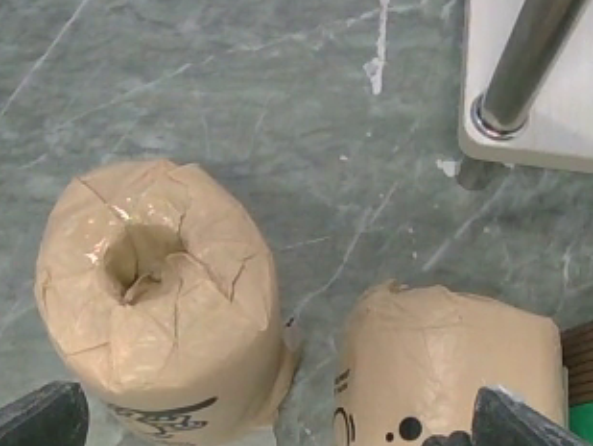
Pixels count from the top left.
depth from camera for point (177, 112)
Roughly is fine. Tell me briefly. 19 inches.
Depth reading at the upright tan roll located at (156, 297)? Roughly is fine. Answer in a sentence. It's roughly 12 inches from the lens.
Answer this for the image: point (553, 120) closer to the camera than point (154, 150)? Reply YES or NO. YES
